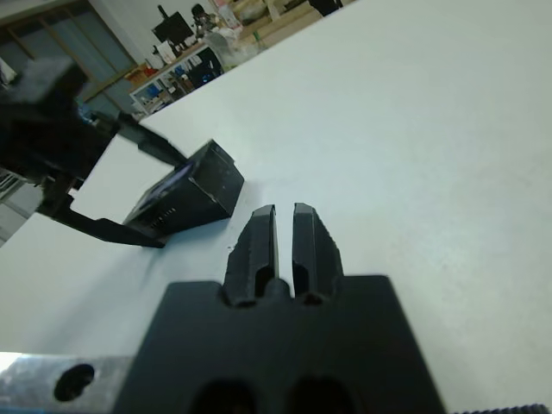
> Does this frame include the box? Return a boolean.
True
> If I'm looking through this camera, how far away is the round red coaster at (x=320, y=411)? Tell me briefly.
I can't find the round red coaster in this picture.
